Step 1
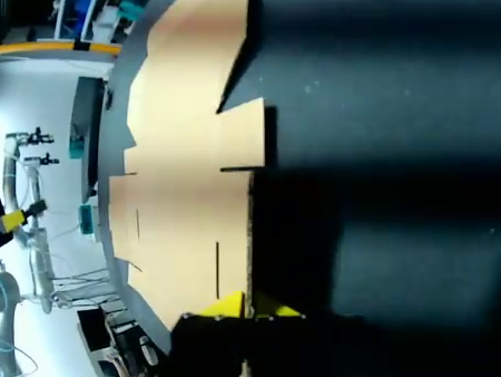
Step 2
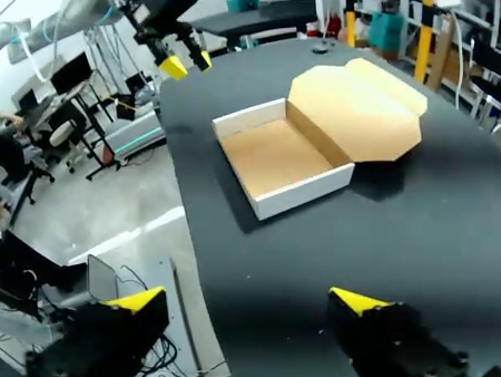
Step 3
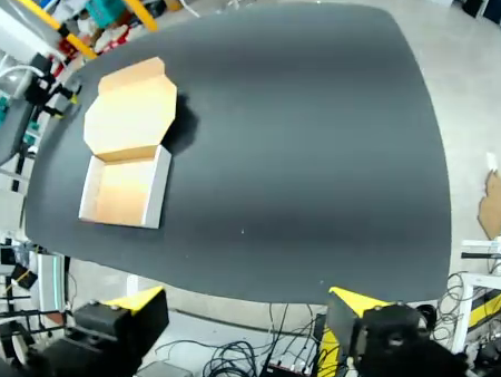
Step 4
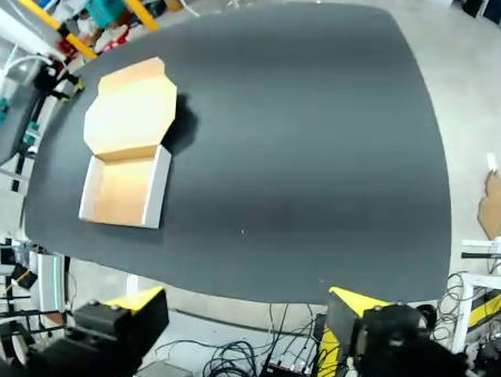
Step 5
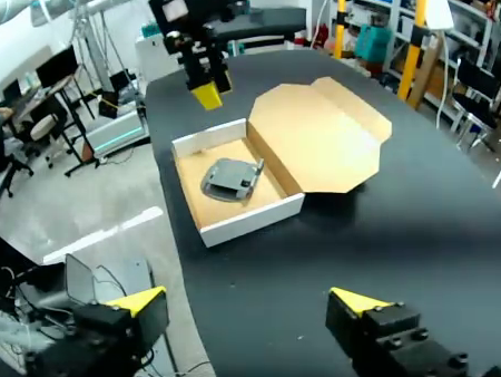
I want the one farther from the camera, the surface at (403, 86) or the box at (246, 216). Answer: surface at (403, 86)
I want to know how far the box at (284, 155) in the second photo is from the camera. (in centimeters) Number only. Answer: 36.8
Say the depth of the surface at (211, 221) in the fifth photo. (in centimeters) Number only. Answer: 32.7
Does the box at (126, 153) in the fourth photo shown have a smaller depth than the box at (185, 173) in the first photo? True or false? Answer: false
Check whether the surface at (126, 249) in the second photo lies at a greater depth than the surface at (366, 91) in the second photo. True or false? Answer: true
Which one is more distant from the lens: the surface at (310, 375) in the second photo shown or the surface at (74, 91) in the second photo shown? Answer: surface at (74, 91) in the second photo shown
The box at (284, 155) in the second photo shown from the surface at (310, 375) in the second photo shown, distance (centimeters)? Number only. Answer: 30.8
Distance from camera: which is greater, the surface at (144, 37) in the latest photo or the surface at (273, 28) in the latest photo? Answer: surface at (144, 37) in the latest photo
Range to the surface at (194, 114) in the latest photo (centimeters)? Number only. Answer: 52.3
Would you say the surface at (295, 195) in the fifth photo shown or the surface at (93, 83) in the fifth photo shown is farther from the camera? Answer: surface at (93, 83) in the fifth photo shown
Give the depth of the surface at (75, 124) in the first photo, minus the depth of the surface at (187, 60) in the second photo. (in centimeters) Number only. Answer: -158.9
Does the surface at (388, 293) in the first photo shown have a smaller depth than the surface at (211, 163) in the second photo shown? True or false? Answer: true
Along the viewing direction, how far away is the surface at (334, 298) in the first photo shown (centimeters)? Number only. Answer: 9.3
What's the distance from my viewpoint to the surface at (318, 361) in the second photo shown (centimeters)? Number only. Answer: 18.2
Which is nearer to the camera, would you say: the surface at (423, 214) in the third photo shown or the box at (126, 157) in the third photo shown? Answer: surface at (423, 214) in the third photo shown
